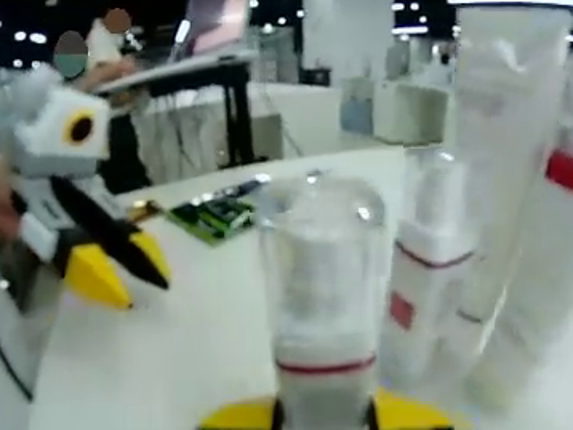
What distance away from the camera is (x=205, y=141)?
1.772 meters

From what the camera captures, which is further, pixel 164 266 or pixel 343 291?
pixel 164 266

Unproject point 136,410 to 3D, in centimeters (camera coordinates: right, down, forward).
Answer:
(-8.7, 10.5, 15.0)

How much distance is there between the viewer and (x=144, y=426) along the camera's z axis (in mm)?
141

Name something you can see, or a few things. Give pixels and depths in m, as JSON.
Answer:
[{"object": "red-capped bottle", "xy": [552, 267], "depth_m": 0.095}, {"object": "white bottle", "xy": [324, 286], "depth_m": 0.071}, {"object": "tube", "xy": [509, 139], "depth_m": 0.115}, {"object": "smaller bottle", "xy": [429, 280], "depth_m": 0.118}]

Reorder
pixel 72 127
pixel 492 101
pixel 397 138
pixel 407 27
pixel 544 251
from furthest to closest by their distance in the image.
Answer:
pixel 407 27
pixel 397 138
pixel 72 127
pixel 492 101
pixel 544 251

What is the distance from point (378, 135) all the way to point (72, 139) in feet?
11.841

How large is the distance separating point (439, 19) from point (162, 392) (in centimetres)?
548.2

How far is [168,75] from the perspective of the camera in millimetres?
500

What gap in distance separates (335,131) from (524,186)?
207.8 centimetres

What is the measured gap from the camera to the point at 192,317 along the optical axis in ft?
0.728

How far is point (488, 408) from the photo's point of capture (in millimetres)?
129

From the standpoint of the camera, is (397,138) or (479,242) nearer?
(479,242)

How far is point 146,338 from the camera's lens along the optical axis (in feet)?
0.670

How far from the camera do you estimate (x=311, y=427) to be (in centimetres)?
8.9

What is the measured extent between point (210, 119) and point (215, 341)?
1715 millimetres

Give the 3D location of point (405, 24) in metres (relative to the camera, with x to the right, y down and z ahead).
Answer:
(1.689, -2.953, 4.273)

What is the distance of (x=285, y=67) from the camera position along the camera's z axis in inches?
174.32
